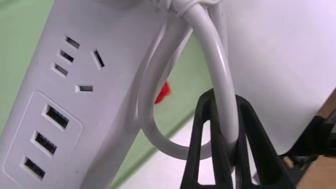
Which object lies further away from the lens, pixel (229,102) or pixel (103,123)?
Pixel (103,123).

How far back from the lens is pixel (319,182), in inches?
50.7 inches.

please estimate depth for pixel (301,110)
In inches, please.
19.5 inches.

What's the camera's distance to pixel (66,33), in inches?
6.0 inches.

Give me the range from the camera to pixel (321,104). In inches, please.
20.4 inches.

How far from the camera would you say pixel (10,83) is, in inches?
13.8 inches.

